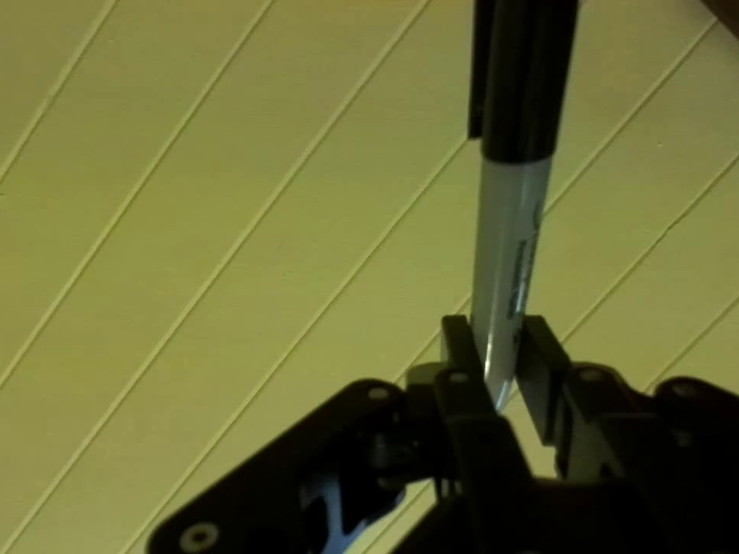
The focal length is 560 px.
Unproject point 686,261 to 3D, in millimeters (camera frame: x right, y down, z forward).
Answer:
(243, -12, 424)

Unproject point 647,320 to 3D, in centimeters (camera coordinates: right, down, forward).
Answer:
(21.9, 3.4, 43.6)

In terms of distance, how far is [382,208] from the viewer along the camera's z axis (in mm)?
424

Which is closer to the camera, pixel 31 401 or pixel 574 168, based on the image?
pixel 574 168

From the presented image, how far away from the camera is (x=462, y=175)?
0.415 meters

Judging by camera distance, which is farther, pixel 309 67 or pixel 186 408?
pixel 186 408

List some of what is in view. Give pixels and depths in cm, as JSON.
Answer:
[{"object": "marker", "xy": [509, 238], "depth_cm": 13.7}]

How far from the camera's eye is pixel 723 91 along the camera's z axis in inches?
15.44

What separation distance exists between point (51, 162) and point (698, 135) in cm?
47.2

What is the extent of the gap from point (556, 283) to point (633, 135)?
121 millimetres

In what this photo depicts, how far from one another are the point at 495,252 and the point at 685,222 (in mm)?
346

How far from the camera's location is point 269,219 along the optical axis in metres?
0.429

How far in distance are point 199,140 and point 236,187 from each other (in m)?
0.042

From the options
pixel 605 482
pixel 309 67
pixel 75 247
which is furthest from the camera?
pixel 75 247

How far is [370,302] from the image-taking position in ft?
1.451

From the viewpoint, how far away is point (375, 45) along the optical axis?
396 millimetres

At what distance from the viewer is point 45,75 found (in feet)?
1.344

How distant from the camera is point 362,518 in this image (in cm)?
11.6
